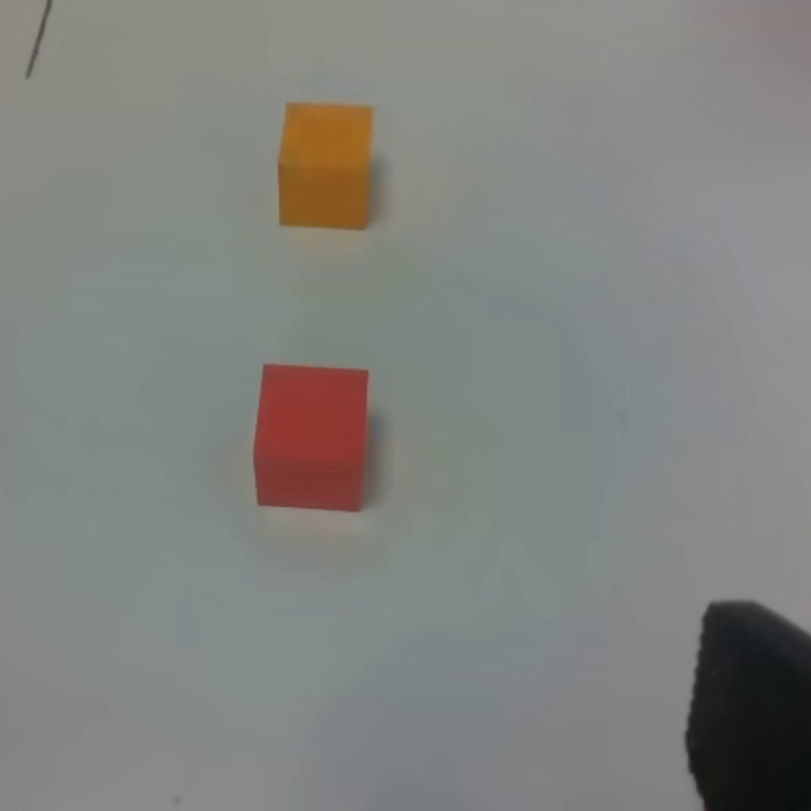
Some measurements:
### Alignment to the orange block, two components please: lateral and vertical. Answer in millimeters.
You'd go 24mm right and 1mm up.

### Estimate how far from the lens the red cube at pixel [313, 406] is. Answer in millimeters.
375mm from the camera.

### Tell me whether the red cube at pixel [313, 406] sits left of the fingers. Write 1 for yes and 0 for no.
0

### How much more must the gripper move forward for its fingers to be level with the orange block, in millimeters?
Estimated 360mm.

